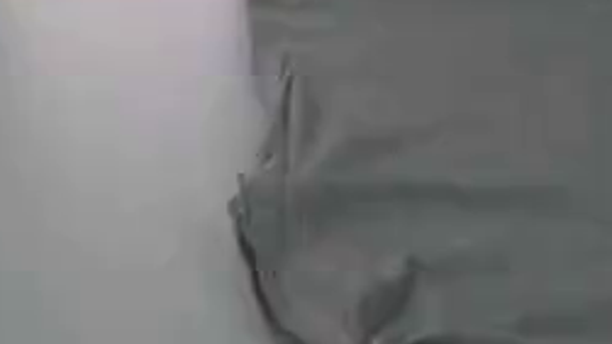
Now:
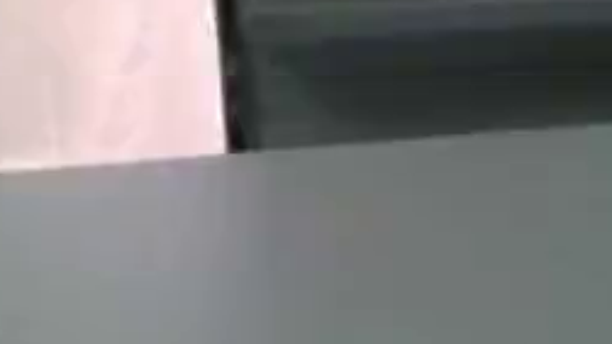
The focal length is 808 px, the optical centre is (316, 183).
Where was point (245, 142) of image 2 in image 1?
hidden
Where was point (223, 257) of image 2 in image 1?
[214, 15]
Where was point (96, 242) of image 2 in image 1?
[135, 7]
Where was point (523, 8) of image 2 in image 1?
out of view
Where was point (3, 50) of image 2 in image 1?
out of view
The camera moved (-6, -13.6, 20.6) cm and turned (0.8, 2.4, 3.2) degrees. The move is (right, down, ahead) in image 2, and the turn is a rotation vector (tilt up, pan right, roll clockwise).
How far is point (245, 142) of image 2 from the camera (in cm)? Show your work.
Match in image 1: hidden, so can't triangulate
Depth by eye ≈ 137.7 cm
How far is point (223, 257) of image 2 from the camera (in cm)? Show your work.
Match in image 1: (214, 15)
Lens distortion: small
With the camera's turn undone = (214, 15) rotated by (-0.8, -2.4, -3.2) degrees = (171, 33)
Disparity in y = 33 − 257 = -224 px
Pixels from centre = 33 − 183 = -150 px
Depth = (focal length × move down − pixels from centre × move ahead) ÷ disparity = (808 × (-13.6) − (-150) × 20.6) ÷ (-224) = (-10988.8 − (-3090)) ÷ (-224) = -7898.8 ÷ (-224) = 35.3 cm
